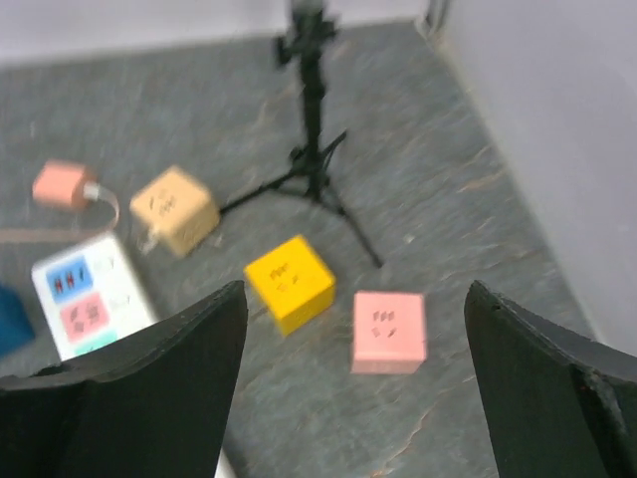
the blue cube socket at (71, 279) lateral offset relative to the gripper:
left 26.4 cm
the blue cube socket at (71, 279) approach-axis distance ahead of gripper:
13.9 cm
the white power strip at (94, 301) forward offset from the gripper tips along the gripper's axis:
11.8 cm
the white power strip at (94, 301) lateral side relative to the gripper:
left
